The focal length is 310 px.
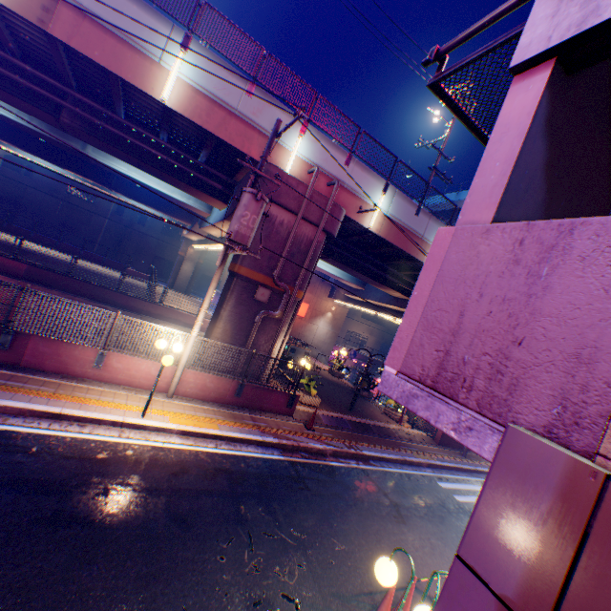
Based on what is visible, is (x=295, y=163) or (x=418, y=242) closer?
(x=295, y=163)

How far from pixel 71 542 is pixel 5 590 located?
0.89m

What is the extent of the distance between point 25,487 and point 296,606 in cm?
511

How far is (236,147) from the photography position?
12062mm

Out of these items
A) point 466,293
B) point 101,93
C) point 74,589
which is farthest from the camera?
point 101,93

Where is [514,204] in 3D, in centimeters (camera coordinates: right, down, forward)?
(132, -64, 193)

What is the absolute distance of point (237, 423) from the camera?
10.3 metres

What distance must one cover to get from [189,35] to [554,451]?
14705mm

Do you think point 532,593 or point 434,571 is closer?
point 532,593

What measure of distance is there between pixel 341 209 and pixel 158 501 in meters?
12.0

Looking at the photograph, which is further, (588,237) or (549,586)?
(588,237)

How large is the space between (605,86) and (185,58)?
12.9 metres

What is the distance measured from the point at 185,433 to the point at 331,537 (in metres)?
4.70

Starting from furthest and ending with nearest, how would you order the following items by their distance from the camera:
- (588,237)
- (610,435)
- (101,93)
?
1. (101,93)
2. (588,237)
3. (610,435)

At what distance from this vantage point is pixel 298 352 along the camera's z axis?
2491cm

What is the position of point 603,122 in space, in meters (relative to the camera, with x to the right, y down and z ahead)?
(2.16, -1.32, 2.21)

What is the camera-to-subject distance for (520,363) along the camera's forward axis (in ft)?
4.76

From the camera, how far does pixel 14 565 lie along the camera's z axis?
13.7 ft

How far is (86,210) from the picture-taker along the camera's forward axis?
43281mm

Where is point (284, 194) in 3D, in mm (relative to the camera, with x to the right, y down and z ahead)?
(-870, -4505, 12375)

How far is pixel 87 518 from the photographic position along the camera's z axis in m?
5.22

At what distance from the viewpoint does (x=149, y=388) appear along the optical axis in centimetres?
1012

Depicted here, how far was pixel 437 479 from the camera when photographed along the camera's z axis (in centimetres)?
1291
